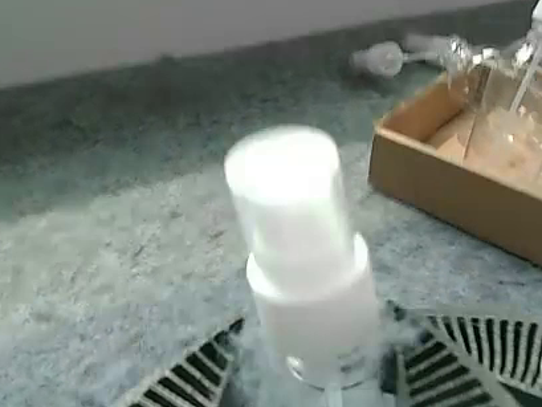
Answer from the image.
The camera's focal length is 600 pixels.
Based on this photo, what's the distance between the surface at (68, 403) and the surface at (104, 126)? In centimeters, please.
20.5 cm.

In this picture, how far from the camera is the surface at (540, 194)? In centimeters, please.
28.4 cm.

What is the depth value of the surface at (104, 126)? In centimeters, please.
38.9 cm.

